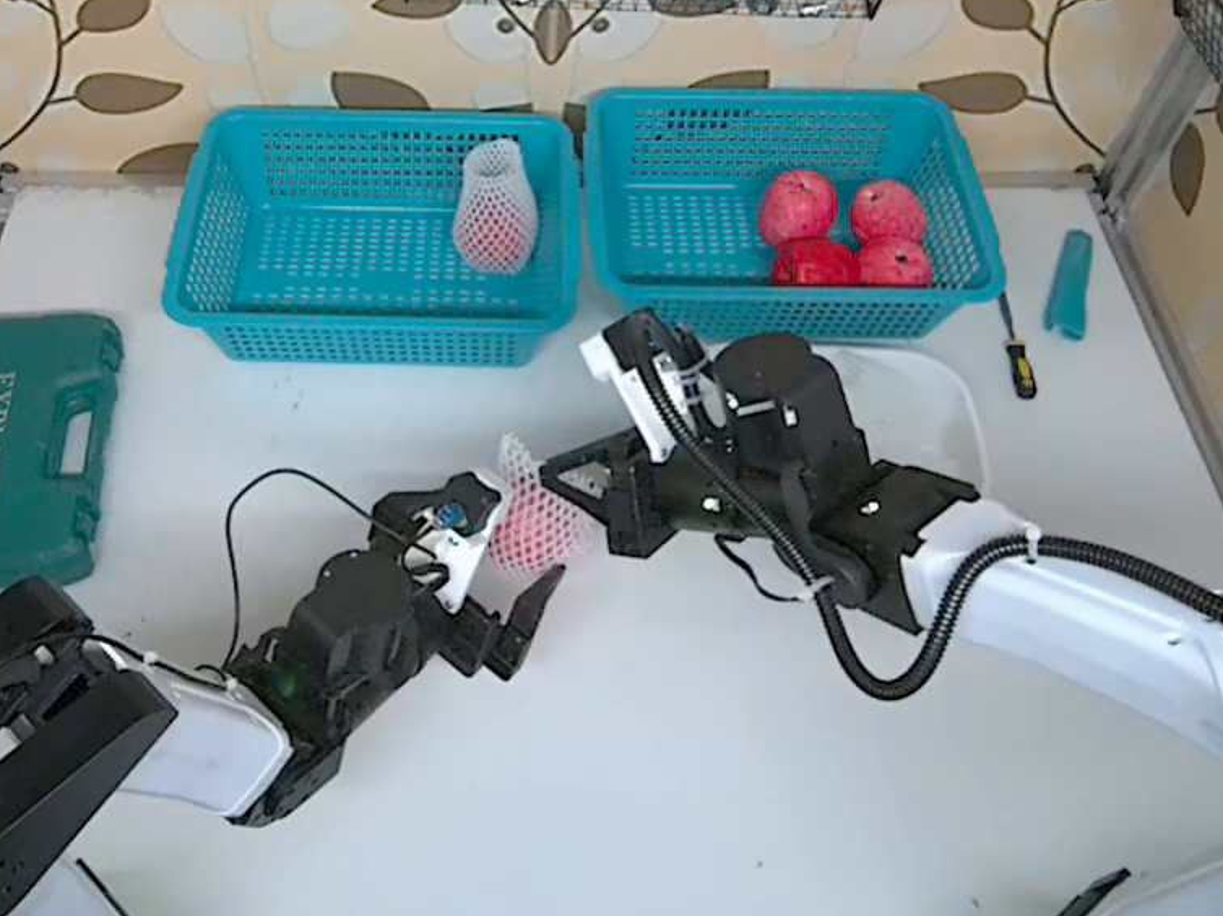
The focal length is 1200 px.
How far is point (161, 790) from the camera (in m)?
0.577
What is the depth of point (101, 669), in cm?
52.6
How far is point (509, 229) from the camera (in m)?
1.108
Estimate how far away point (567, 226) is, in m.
1.062
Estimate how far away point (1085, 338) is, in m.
1.099
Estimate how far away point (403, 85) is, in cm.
117.8
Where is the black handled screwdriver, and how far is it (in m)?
(1025, 382), 1.059 m
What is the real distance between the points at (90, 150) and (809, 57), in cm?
73.1
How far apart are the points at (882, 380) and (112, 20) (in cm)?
77.1
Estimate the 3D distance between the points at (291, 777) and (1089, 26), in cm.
96.6
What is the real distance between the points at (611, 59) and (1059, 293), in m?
0.477
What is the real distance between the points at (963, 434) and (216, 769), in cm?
65.0
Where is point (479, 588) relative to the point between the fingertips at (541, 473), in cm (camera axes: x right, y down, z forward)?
-4.3, 6.9, -4.7
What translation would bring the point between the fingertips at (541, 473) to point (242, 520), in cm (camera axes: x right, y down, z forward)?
-19.3, 1.9, -7.2
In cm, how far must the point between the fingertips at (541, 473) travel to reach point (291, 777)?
26.0
